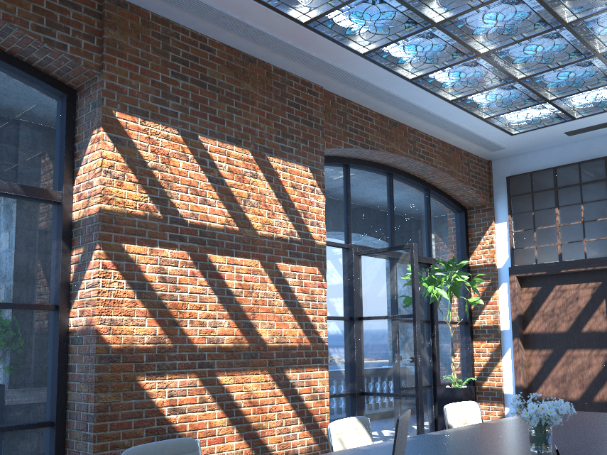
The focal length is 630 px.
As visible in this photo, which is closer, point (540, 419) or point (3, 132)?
point (540, 419)

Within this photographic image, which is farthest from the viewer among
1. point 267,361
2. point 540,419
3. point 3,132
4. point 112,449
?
point 267,361

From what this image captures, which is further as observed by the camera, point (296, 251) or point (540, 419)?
point (296, 251)

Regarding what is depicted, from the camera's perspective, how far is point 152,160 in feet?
15.9

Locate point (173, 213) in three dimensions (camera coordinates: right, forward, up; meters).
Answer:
(-1.01, 4.91, 0.11)

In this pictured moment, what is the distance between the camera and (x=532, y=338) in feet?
27.5

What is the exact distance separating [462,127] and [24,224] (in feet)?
17.0

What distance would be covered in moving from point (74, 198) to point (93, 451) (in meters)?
1.84

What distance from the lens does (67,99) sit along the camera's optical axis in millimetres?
4838

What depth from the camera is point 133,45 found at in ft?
16.0

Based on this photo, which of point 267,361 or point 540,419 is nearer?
point 540,419

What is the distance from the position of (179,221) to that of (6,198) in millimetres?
1230

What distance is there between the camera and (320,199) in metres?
6.22

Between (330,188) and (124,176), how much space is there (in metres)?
2.96

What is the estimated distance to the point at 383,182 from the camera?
790 centimetres

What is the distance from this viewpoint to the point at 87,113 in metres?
4.74

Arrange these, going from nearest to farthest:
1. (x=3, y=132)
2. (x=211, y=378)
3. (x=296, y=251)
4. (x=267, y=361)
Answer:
(x=3, y=132) → (x=211, y=378) → (x=267, y=361) → (x=296, y=251)

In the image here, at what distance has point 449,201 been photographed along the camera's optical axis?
8.89m

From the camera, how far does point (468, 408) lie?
500cm

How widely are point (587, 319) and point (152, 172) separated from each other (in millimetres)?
5905

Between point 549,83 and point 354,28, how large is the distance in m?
2.38

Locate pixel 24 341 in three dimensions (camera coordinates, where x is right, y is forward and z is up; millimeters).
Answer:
(-1971, 4394, -807)

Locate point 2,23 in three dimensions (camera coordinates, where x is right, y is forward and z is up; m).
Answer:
(-1.97, 4.21, 1.33)
